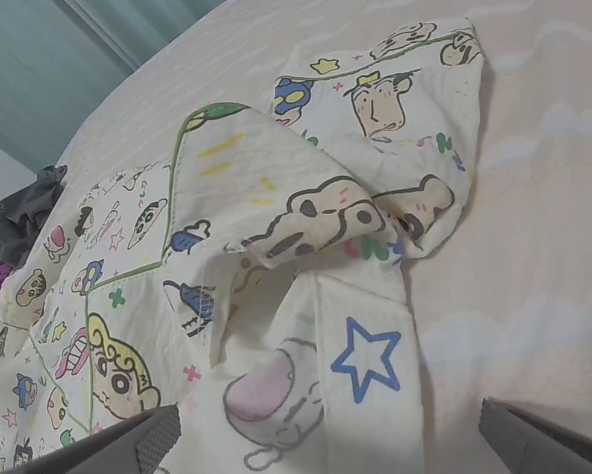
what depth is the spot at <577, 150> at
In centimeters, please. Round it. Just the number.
10

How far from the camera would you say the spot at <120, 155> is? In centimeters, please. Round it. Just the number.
48

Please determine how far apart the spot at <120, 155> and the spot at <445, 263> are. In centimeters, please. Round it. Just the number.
52

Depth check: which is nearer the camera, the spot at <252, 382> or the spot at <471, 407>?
spot at <471, 407>

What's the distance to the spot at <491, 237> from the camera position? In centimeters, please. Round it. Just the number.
10

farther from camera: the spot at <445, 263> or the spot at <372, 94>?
spot at <372, 94>

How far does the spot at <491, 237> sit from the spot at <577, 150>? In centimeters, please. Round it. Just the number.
6

